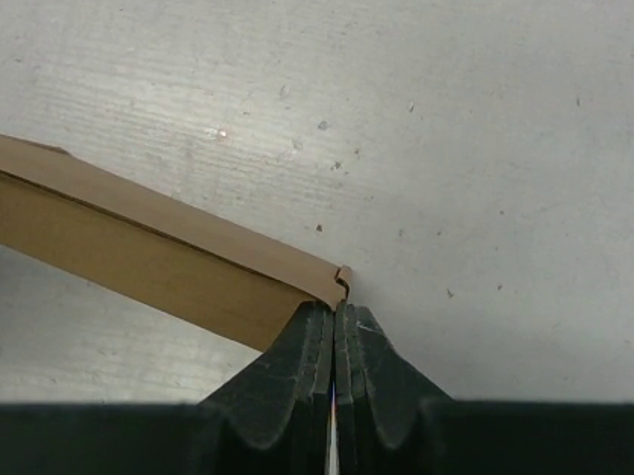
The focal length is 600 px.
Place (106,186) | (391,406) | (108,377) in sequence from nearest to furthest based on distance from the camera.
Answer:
(391,406) → (106,186) → (108,377)

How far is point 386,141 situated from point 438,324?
0.079 m

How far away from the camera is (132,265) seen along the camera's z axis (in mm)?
163

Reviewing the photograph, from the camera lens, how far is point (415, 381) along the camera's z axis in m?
0.090

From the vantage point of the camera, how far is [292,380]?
90mm

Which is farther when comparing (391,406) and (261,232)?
(261,232)

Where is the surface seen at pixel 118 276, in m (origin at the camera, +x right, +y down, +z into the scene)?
(-0.054, 0.010, 0.164)

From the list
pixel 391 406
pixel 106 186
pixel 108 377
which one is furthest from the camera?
pixel 108 377

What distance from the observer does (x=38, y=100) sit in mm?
248

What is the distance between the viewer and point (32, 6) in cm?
24.9

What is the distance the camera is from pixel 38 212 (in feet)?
0.535

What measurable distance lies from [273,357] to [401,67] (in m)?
0.179

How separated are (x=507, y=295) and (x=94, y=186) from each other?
0.545 ft

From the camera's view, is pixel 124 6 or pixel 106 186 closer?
pixel 106 186

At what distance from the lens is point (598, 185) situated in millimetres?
248

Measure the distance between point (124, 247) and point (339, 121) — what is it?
0.384 feet

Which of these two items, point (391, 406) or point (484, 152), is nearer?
point (391, 406)

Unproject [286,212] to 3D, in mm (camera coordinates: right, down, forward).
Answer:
(-12, -10, 248)

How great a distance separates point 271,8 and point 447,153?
0.096 metres

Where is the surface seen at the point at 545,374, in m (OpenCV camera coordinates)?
(0.095, 0.057, 0.247)

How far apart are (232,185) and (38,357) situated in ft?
0.347

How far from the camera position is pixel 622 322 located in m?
0.247

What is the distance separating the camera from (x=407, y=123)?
0.248 metres
